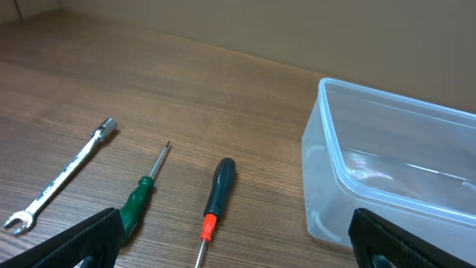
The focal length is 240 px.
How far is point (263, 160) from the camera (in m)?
0.317
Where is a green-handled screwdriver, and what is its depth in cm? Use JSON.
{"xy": [131, 211], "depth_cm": 21.8}
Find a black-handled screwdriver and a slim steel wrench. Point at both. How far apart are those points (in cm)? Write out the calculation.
Black-handled screwdriver: at (225, 171), depth ≈ 26.9 cm
Slim steel wrench: at (25, 216), depth ≈ 20.5 cm
Difference across the image ≈ 17.1 cm
Depth difference = 26.9 - 20.5 = 6.4 cm
Distance = sqrt(difference across the image^2 + depth difference^2) = sqrt(17.1^2 + 6.4^2) = 18.3 cm
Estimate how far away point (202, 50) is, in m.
0.549
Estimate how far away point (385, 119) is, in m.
0.340
